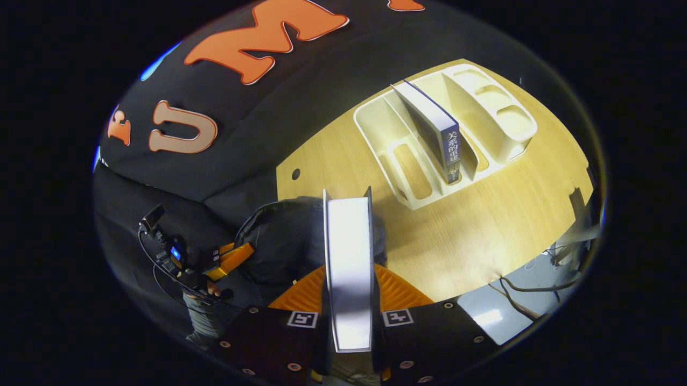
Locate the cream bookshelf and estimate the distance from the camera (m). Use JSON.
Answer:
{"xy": [472, 107], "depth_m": 0.233}

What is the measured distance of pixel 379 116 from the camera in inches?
14.21

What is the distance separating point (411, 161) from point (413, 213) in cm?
15.5

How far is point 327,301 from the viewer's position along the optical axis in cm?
8.2

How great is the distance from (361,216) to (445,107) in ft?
1.44

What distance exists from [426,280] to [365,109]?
18.16 inches

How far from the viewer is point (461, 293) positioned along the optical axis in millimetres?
258

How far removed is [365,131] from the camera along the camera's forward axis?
0.35 meters

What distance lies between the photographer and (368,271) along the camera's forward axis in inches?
4.32

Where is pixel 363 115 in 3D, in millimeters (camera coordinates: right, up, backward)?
(43, 195, -350)

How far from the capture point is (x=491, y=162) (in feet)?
0.95

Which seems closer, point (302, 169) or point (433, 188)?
point (433, 188)

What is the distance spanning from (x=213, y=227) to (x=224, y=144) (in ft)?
1.39

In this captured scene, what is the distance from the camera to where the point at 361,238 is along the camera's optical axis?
117 mm

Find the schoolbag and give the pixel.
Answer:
(289, 241)

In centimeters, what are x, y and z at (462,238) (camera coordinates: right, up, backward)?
(26.1, -11.2, -30.2)

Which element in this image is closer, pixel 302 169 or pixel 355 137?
pixel 355 137

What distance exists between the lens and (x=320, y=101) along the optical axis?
1.746ft

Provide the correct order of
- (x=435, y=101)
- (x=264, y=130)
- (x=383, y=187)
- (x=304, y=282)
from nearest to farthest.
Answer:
(x=304, y=282)
(x=435, y=101)
(x=383, y=187)
(x=264, y=130)
